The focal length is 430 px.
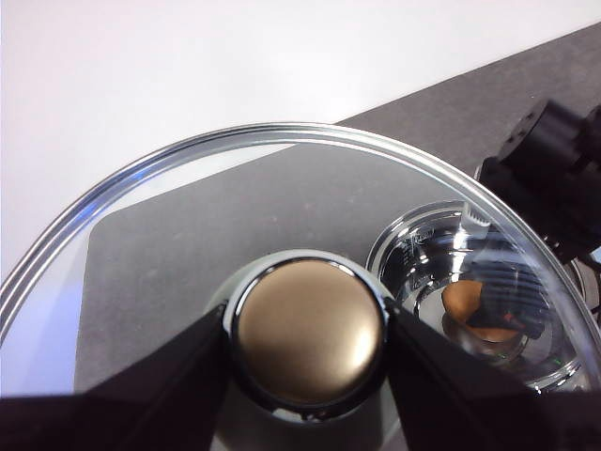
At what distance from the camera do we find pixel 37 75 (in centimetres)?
69.9

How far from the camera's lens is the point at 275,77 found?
823mm

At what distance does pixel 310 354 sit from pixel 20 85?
0.81 metres

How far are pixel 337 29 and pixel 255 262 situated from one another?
775 millimetres

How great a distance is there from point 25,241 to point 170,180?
1.086ft

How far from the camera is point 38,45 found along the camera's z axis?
0.67 m

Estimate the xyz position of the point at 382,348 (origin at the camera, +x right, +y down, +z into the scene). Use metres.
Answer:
(0.018, 0.029, 0.103)

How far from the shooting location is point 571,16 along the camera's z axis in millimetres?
910

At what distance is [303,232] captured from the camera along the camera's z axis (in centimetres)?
75.2

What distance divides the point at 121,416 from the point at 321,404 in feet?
0.15

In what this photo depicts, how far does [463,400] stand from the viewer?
0.08 meters

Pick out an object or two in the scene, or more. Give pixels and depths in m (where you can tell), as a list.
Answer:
- pot (423, 244): 0.495 m
- potato (474, 304): 0.399 m
- glass lid (189, 216)

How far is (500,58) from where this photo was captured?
0.94 metres

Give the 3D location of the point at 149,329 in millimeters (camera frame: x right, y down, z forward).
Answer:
(-254, 167, 690)

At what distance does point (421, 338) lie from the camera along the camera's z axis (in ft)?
0.33

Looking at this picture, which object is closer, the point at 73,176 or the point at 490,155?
the point at 490,155

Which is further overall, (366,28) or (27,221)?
(27,221)

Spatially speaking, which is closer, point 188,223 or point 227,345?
point 227,345
